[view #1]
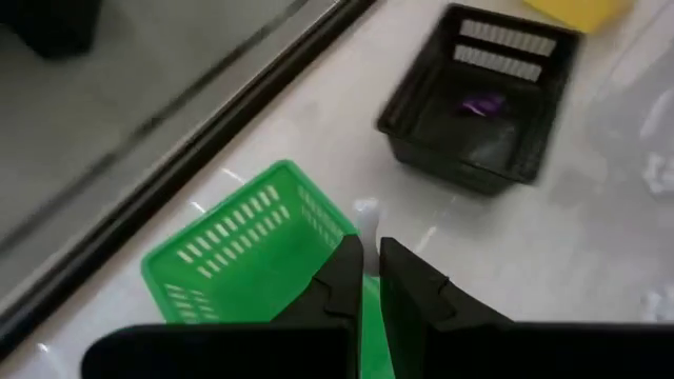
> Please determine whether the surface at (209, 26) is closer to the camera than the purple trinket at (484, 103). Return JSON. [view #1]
{"result": false}
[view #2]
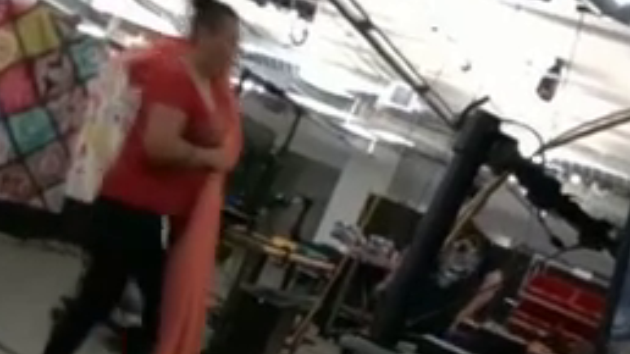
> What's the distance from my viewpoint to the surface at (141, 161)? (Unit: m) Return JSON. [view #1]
{"result_m": 1.406}
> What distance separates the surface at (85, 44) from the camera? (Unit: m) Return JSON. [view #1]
{"result_m": 1.775}
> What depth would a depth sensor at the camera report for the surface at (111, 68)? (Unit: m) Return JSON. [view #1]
{"result_m": 1.721}
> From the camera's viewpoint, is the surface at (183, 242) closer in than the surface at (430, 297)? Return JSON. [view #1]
{"result": false}
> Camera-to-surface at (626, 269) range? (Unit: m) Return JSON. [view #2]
{"result_m": 0.997}
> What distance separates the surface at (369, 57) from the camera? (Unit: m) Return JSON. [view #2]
{"result_m": 5.356}
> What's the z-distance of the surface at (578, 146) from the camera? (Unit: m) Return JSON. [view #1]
{"result_m": 0.276}
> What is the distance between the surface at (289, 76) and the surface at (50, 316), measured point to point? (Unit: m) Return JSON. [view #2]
{"result_m": 2.153}
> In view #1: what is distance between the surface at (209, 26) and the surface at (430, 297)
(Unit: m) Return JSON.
{"result_m": 2.092}
